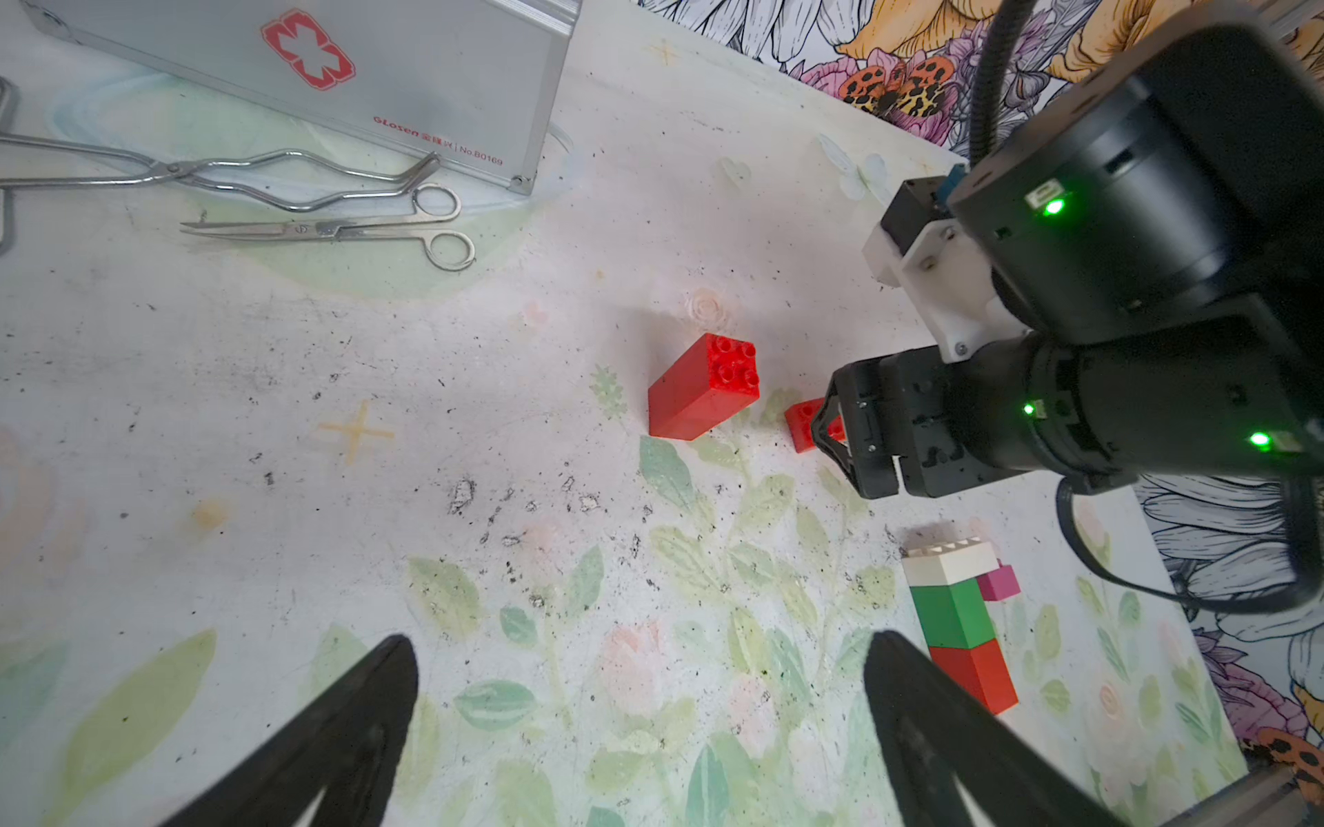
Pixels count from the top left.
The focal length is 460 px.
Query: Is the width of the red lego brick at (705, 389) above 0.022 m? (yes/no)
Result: yes
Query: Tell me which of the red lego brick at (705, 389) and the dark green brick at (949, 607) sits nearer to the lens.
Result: the red lego brick
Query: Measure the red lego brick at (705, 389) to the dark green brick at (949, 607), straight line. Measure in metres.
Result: 0.244 m
